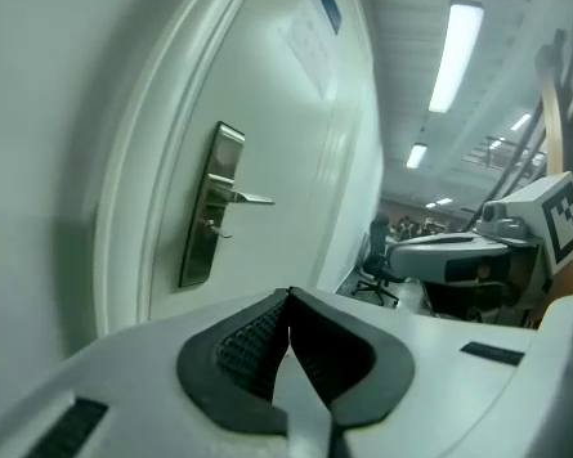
I'd like the distance from the camera to pixel (201, 171). Round it. Tell me briefly.

Approximately 32 cm.

How far does pixel (390, 210) sit from pixel (277, 308)? Round it. Tell me briefly.

~425 cm

What's the as-the-crow-flies distance from pixel (393, 43) to pixel (229, 227)? Round it. Tell me briefly.

Straight line: 192 cm.

If I'm looking through this camera, how far away is pixel (317, 251)? Round it. Answer in a sentence.

That's 108 cm.

Is pixel (390, 210) or pixel (393, 43) the nearer one? Answer in a sentence.

Pixel (393, 43) is nearer.

Is pixel (312, 242) more distant from the camera than 200 cm? Answer yes or no.

no

Between pixel (201, 171) and pixel (312, 242), how far is it? Round it. Tell me briefly.

71 cm or so.

